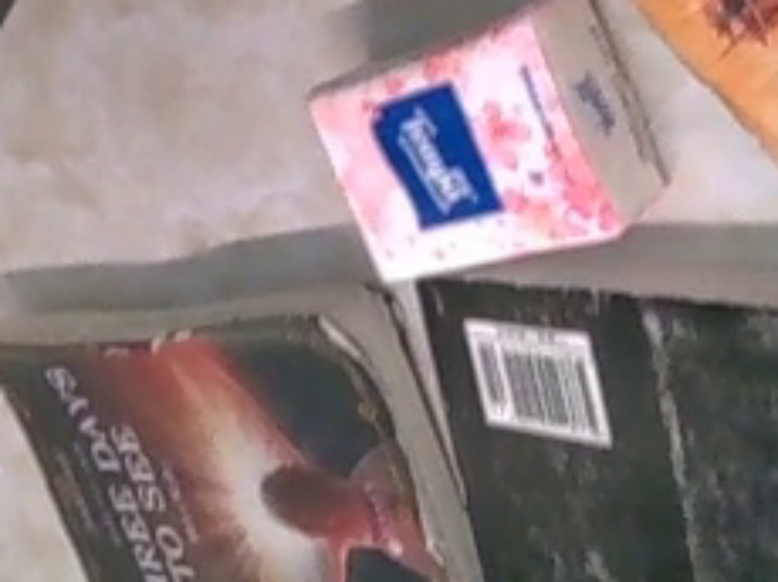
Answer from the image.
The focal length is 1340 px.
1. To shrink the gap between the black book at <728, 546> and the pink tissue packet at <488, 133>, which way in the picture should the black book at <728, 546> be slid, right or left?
left
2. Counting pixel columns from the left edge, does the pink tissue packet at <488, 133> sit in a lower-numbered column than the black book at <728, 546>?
yes
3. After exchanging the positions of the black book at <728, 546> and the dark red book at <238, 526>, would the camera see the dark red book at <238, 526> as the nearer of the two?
yes
